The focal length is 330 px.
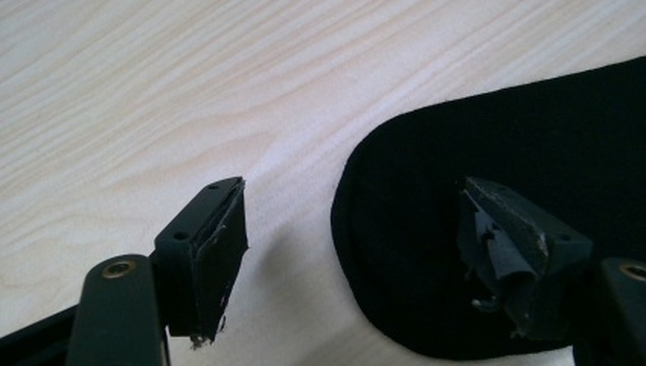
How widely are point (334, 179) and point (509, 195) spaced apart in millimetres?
58

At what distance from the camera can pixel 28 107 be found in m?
0.16

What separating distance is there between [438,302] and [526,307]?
0.02 metres

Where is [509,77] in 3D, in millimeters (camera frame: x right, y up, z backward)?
(72, 41, -126)

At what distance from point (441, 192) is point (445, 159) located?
0.035 feet

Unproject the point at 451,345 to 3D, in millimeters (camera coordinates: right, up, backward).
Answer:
(32, -40, -81)

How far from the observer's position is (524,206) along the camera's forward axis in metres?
0.08

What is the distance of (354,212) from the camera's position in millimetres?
99

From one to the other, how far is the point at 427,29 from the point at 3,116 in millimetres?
201

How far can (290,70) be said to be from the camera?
5.62 inches

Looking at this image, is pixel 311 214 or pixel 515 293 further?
pixel 311 214

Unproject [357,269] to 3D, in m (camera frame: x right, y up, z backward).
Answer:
(0.011, -0.027, -0.105)

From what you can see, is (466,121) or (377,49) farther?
(377,49)

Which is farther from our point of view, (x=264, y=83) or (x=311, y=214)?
(x=264, y=83)

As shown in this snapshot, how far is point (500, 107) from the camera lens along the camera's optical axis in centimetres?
12.0

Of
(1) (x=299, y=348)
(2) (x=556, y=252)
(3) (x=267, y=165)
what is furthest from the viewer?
(3) (x=267, y=165)

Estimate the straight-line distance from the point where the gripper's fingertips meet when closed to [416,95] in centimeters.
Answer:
5.2

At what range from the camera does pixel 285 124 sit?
0.13 m

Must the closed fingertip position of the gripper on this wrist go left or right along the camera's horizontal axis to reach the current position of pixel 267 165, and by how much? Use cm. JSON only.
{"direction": "left", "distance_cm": 3.1}

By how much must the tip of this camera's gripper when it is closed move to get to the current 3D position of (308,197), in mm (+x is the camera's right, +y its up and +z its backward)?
(-15, 2, -6)

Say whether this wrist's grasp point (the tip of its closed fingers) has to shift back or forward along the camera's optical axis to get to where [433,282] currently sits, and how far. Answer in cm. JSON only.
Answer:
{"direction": "back", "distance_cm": 2.6}

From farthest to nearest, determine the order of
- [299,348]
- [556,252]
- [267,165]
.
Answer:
[267,165]
[299,348]
[556,252]

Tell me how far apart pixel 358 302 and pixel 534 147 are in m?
0.08

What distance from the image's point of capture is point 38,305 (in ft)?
0.39

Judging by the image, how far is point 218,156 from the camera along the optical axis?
0.13 m

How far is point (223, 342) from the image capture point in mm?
106

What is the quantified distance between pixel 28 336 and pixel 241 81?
114 mm
